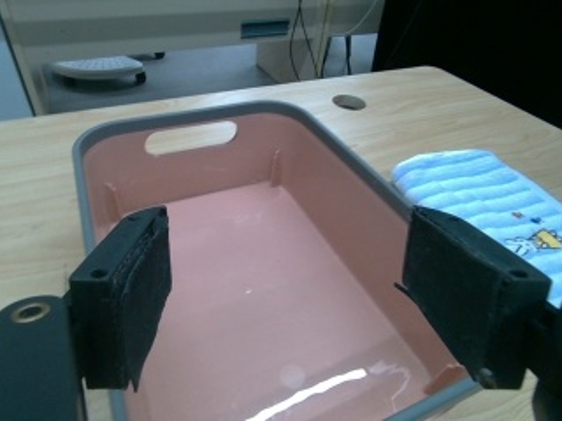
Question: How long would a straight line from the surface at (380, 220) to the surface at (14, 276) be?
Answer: The surface at (380, 220) and the surface at (14, 276) sit about 27.8 cm from each other.

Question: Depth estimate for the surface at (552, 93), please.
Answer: The camera is separated from the surface at (552, 93) by 106.1 cm.

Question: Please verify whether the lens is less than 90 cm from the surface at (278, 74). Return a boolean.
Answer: False

